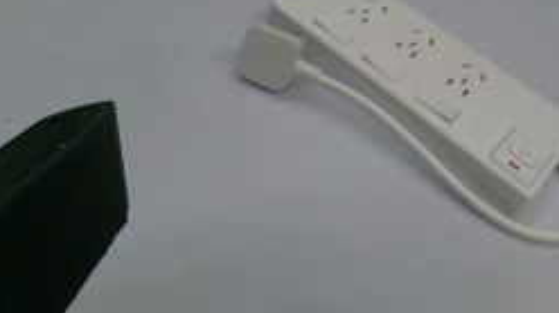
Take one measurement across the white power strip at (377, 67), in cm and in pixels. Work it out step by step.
Real size ≈ 21.2 cm
Endpoints: (270, 7), (553, 167)
Apparent size = √((553 - 270)² + (167 - 7)²) = 325 px
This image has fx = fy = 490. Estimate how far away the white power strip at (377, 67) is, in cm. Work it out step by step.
Distance from the camera = focal length · real size / apparent size = 490 · 21.2 / 325 = 32.0 cm
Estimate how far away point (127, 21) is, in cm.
34.1
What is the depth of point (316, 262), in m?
0.251
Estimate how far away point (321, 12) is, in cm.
34.8
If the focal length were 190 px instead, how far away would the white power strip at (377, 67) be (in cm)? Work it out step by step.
Distance from the camera = focal length · real size / apparent size = 190 · 21.2 / 325 = 12.4 cm
